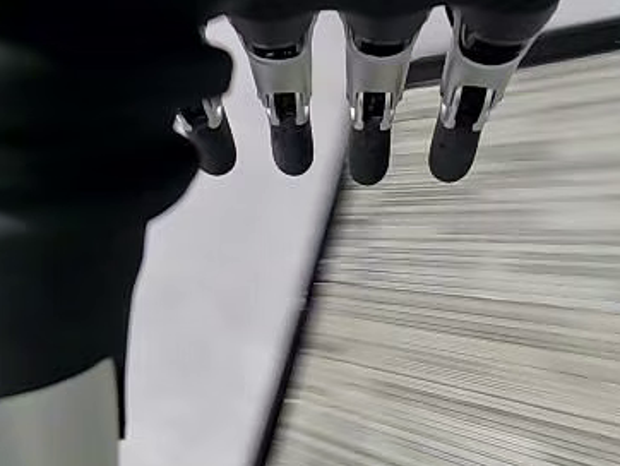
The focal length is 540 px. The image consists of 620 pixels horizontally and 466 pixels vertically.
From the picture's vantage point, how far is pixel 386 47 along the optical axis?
0.133 m

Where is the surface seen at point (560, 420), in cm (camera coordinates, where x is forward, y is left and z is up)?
(60.3, -29.2, -21.8)

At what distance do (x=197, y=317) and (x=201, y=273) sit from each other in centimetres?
6.2

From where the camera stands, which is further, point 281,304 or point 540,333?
point 281,304

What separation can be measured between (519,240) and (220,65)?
717 mm

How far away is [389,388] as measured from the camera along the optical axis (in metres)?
0.757

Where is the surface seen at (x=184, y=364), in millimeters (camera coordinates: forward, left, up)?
(733, 173, -180)

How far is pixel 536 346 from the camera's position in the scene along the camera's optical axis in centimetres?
65.6

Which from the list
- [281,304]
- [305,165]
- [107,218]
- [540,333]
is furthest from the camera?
[281,304]

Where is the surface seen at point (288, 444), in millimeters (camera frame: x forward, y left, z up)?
(822, 34, -333)

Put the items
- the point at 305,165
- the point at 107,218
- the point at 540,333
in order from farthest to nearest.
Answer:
the point at 540,333 → the point at 305,165 → the point at 107,218

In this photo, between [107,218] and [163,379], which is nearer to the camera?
[107,218]

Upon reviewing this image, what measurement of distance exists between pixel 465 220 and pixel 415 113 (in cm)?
23.4

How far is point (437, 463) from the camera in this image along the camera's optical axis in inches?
26.38

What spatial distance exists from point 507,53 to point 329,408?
0.755 meters

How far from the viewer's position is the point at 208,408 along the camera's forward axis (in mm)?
763

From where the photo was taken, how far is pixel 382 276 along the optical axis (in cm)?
84.2

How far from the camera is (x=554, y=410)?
61.3cm

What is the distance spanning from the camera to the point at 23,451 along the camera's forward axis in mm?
70

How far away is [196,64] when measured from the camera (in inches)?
2.74

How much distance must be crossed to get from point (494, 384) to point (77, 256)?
682 mm

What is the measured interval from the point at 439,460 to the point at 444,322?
0.185m
